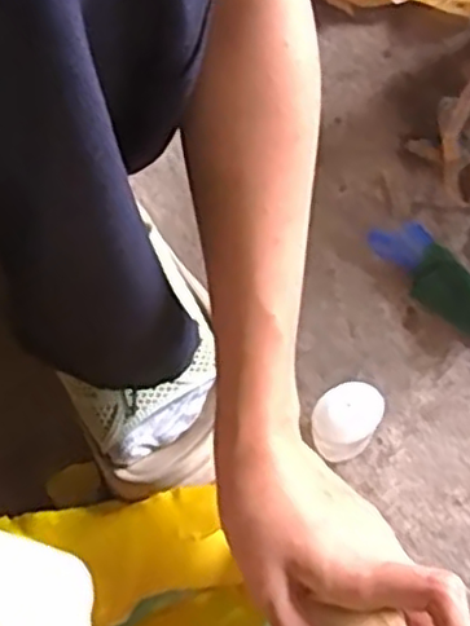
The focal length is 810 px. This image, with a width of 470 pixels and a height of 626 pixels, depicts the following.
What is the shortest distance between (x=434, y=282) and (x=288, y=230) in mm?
202

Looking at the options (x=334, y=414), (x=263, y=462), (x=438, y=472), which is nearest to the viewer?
(x=263, y=462)

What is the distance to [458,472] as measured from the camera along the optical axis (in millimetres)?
503

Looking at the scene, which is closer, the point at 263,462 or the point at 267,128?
the point at 267,128

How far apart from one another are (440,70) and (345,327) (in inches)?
8.22

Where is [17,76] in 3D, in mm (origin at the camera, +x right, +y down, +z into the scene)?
(-61, -67, 227)

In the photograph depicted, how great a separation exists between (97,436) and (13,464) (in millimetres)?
74

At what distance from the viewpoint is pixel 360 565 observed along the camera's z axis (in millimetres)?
347

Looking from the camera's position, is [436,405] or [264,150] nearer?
[264,150]

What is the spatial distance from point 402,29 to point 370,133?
9.1cm

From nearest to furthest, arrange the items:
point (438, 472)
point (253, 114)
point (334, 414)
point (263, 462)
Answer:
1. point (253, 114)
2. point (263, 462)
3. point (334, 414)
4. point (438, 472)

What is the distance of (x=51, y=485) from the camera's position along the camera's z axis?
0.513m

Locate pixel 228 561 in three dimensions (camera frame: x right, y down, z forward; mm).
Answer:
(-2, 126, 435)

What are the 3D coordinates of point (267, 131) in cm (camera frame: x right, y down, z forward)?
(1.3, -7.3, 32.1)

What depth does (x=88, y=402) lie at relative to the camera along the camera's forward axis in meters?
0.473

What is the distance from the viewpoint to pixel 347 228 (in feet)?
1.780

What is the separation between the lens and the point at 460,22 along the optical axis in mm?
580

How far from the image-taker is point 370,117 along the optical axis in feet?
1.877

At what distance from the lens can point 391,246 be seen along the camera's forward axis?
0.532 metres

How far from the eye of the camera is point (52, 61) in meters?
0.218

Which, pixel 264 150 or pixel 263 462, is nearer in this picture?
pixel 264 150

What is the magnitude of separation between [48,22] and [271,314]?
0.182 metres

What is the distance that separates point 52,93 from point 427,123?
392 mm
